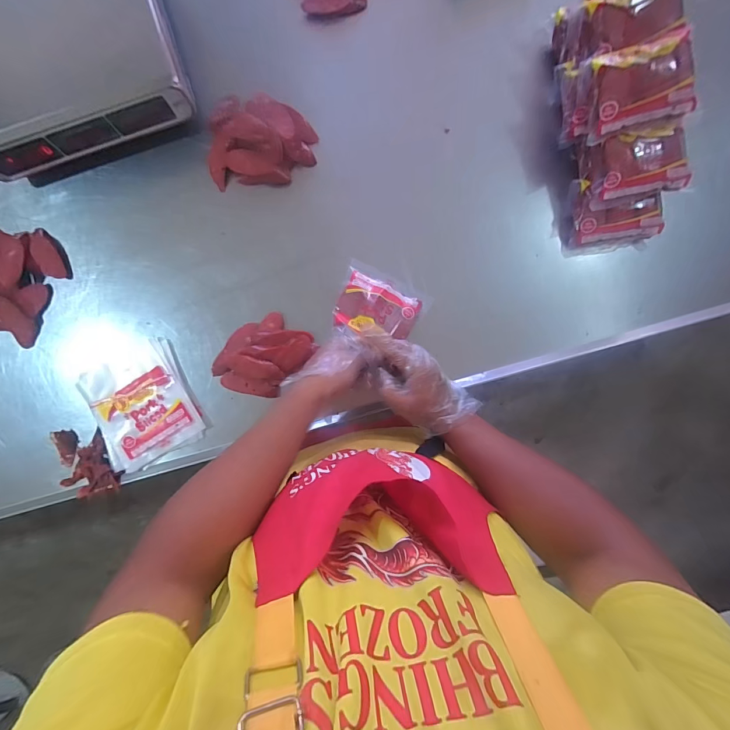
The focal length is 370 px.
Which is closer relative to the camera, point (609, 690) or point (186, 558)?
point (609, 690)

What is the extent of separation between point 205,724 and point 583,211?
72.5 centimetres

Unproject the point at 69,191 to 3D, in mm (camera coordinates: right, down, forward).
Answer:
(-524, -307, 651)

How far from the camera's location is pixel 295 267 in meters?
0.71

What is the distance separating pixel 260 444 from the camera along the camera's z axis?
438 mm

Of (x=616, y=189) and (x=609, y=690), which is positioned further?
(x=616, y=189)

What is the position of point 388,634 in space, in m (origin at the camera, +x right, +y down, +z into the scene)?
(0.015, 0.172, 0.235)

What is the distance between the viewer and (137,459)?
0.63m

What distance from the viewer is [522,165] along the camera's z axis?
60.8 cm

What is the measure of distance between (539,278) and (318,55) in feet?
1.79

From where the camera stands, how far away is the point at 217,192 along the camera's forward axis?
64.4cm

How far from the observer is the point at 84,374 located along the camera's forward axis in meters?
0.64

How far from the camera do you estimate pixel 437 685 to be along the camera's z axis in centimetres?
20.7

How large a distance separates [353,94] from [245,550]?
0.72m

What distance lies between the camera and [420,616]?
0.800 feet

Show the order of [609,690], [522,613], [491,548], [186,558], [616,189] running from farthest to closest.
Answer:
[616,189]
[186,558]
[491,548]
[522,613]
[609,690]

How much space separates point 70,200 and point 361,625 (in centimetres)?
81.0

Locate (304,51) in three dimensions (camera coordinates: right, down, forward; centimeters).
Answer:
(-10.5, -54.3, 63.7)

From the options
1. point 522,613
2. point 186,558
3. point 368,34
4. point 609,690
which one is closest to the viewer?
point 609,690

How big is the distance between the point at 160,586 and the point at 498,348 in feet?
2.06

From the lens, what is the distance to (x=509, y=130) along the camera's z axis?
607 millimetres

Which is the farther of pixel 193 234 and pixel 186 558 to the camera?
pixel 193 234

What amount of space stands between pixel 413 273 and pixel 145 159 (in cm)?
52.6
